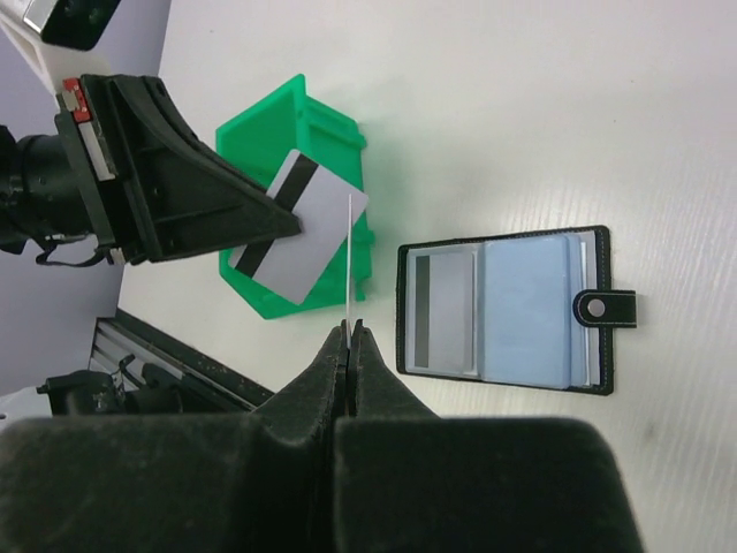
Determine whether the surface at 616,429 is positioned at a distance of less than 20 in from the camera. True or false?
True
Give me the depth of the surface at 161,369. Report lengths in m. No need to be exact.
0.59 m
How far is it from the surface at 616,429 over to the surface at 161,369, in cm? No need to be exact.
53 cm
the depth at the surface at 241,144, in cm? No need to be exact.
42 cm
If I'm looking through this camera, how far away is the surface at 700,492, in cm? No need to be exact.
24 cm
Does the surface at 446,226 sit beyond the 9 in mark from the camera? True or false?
True
